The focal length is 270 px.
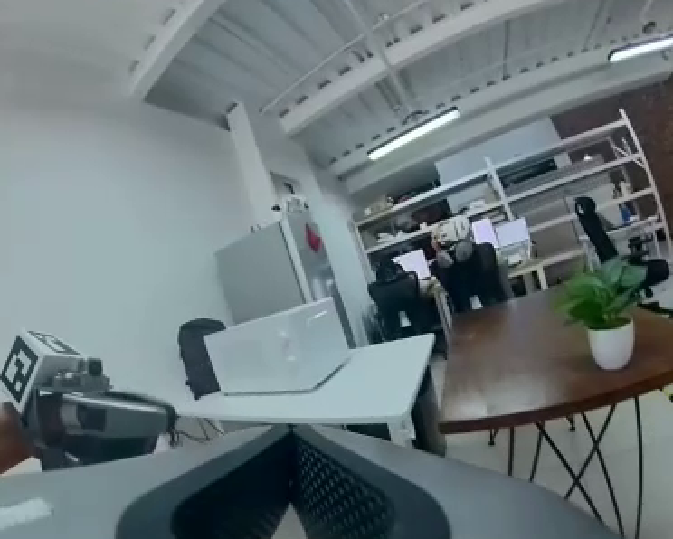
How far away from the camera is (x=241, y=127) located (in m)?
2.272

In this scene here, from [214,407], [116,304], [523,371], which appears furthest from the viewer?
[116,304]

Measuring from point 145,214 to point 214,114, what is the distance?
4.791 feet

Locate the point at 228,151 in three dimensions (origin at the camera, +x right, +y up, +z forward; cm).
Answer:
(-91.5, 106.1, 221.4)

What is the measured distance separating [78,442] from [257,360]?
708 mm

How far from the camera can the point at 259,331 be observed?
0.836 metres

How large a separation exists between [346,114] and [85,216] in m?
2.902

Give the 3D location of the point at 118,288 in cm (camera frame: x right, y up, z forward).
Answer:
(-106.9, -7.4, 109.9)

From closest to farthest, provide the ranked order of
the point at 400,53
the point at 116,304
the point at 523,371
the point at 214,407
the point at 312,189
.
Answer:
the point at 523,371 < the point at 214,407 < the point at 116,304 < the point at 400,53 < the point at 312,189

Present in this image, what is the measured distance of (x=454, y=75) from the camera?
9.278ft

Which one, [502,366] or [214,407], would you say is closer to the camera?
[502,366]

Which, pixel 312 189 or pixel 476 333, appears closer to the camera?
pixel 476 333

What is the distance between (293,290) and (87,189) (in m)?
1.264

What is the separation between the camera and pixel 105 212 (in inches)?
45.28

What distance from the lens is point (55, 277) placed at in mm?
849

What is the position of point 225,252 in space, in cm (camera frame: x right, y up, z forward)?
(-68.4, 11.5, 160.6)

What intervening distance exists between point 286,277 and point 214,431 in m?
0.935

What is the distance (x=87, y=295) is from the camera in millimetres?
958

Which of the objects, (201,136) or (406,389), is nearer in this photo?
(406,389)

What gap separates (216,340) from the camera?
94.0 cm

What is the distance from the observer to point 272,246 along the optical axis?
1482 millimetres

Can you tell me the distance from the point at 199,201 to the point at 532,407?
1.998 metres

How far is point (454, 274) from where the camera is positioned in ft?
6.722
